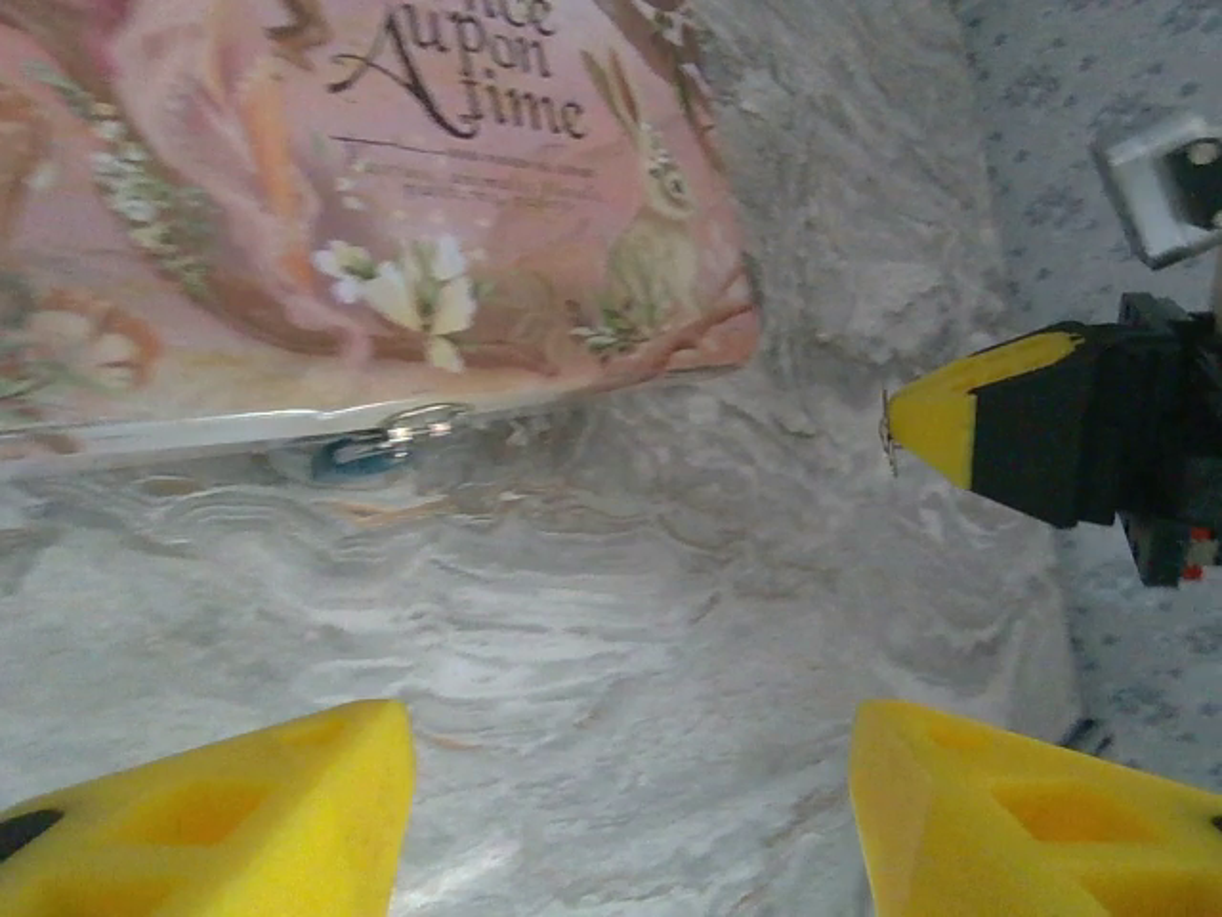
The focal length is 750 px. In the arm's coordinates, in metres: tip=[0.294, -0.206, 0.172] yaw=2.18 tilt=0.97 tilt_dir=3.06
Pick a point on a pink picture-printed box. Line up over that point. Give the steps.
Pink picture-printed box: pixel (344, 191)
Going straight down, the gripper lands at: (242, 686)
Gap right in the image ≈ -0.018 m (as if seen from straight overhead; perspective puts the point's pixel right of the landing spot)
Gap up in the image ≈ 0.104 m
Image right, in the arm's axes = (cos(yaw), sin(yaw)) = (cos(2.18), sin(2.18)) = (-0.572, 0.820)
Image up, in the arm's axes = (-sin(yaw), cos(yaw)) = (-0.820, -0.572)
Move = gap right · image right + gap up · image up = -0.018 · (-0.572, 0.820) + 0.104 · (-0.820, -0.572) = (-0.075, -0.074) m
Goal = tip + move = (0.294, -0.206) + (-0.075, -0.074) = (0.219, -0.280) m
Distance to move = √((-0.075)² + (-0.074)²) = 0.105 m
Lined up to begin with (within 0.02 m)? 0.105 ≥ 0.02, so no
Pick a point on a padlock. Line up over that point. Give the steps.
Padlock: pixel (363, 451)
Going straight down, the gripper lands at: (242, 686)
Gap right in the image ≈ 0.011 m
Gap up in the image ≈ 0.061 m
Image right, in the arm's axes = (cos(yaw), sin(yaw)) = (cos(2.18), sin(2.18)) = (-0.572, 0.820)
Image up, in the arm's axes = (-sin(yaw), cos(yaw)) = (-0.820, -0.572)
Move = gap right · image right + gap up · image up = 0.011 · (-0.572, 0.820) + 0.061 · (-0.820, -0.572) = (-0.056, -0.026) m
Goal = tip + move = (0.294, -0.206) + (-0.056, -0.026) = (0.238, -0.232) m
Distance to move = √((-0.056)² + (-0.026)²) = 0.062 m
Lined up to begin with (within 0.02 m)? 0.062 ≥ 0.02, so no
